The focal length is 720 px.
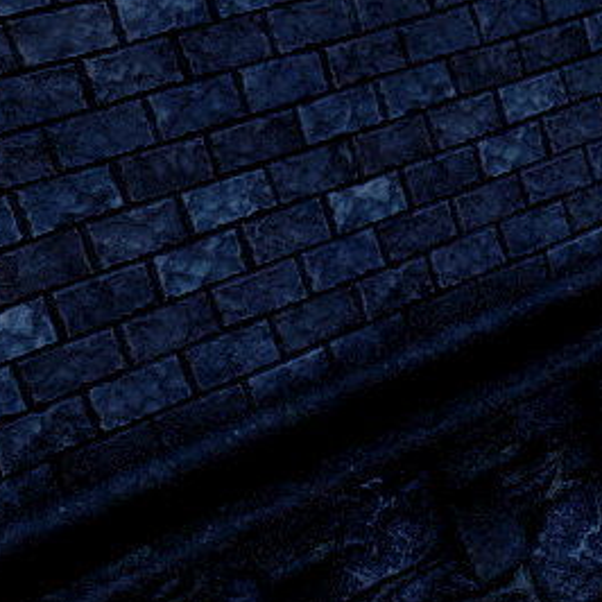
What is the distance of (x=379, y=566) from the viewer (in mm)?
3609

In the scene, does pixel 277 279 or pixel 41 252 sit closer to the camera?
pixel 41 252

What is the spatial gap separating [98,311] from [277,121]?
39.8 inches

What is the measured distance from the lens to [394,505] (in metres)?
3.63

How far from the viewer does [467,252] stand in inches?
125

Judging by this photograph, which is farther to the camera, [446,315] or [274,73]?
[446,315]

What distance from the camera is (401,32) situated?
119 inches

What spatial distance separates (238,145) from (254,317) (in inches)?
26.2

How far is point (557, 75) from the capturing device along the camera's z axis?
334 centimetres

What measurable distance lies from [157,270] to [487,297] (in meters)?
1.46

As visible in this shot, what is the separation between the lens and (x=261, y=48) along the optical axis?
9.17 feet

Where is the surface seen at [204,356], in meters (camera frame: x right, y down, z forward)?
(-0.37, 0.21, 2.74)

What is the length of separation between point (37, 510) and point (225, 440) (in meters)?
0.71

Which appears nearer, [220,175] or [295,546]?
[220,175]

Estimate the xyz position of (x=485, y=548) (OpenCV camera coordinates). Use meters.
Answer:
(0.89, 1.21, 3.64)

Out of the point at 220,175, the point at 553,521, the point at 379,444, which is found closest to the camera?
the point at 220,175

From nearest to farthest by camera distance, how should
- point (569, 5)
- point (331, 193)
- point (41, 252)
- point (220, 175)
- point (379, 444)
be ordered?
point (41, 252), point (220, 175), point (331, 193), point (379, 444), point (569, 5)

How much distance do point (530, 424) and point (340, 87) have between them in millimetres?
2105

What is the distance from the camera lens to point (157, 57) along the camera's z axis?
2.64m

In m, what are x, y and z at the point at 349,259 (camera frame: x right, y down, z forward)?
(0.19, -0.17, 2.96)

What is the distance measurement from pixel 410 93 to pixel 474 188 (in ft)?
1.62

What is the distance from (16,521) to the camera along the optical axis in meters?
2.45

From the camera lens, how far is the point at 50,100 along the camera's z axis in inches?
98.4
